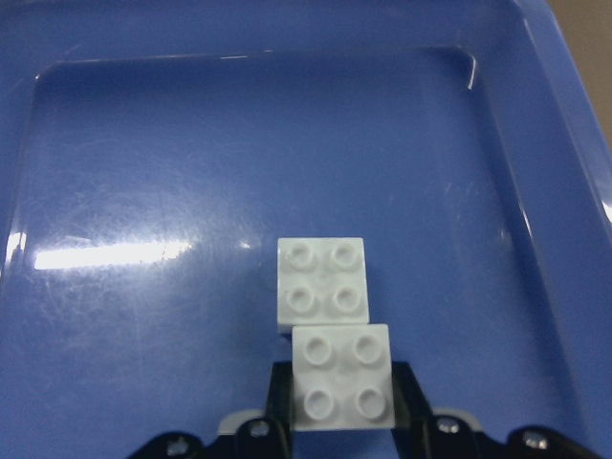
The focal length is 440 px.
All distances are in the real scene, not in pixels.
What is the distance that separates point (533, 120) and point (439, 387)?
12.0 cm

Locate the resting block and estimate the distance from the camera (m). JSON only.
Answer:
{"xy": [321, 284], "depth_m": 0.158}

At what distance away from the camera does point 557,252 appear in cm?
17.7

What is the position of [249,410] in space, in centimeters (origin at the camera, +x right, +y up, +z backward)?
(-2.1, -6.3, -15.5)

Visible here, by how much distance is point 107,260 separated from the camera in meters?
0.180

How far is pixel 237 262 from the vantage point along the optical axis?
0.182 m

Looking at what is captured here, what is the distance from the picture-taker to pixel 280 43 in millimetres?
221

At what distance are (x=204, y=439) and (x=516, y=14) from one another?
0.222 meters

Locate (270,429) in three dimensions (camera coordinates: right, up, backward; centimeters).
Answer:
(-1.0, -5.1, -11.2)

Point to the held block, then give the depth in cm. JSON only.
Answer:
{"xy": [343, 378], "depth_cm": 14.5}

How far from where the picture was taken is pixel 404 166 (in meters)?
0.202

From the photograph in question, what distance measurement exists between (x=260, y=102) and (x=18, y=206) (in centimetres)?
11.5

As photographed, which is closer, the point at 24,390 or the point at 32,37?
the point at 24,390

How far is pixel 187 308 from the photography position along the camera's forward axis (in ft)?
0.571

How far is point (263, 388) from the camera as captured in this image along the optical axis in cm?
16.4

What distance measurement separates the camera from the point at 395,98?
21.6 centimetres

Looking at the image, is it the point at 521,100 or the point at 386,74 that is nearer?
the point at 521,100

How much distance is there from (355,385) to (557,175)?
11.8 cm

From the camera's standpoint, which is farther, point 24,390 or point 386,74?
point 386,74
